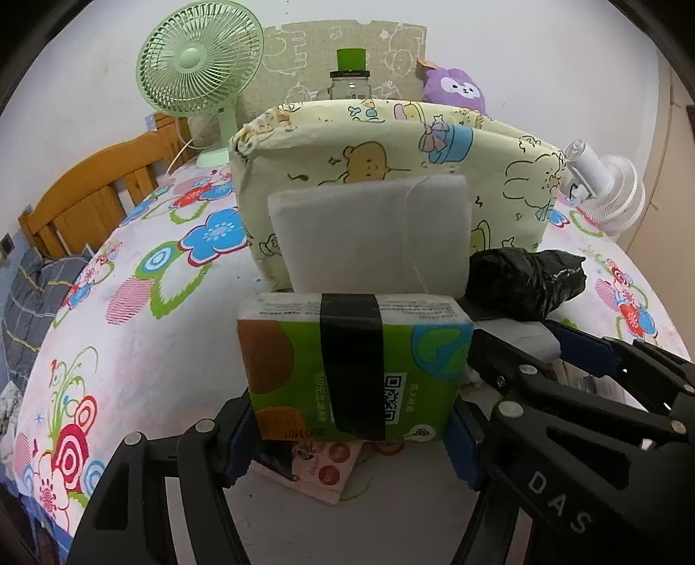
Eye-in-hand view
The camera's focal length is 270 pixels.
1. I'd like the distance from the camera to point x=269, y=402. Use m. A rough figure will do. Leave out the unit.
0.08
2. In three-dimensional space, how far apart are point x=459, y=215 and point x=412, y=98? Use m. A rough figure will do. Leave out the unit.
0.57
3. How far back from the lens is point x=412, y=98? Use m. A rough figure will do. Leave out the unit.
0.47
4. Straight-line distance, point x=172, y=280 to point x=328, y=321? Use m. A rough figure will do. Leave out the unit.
0.18
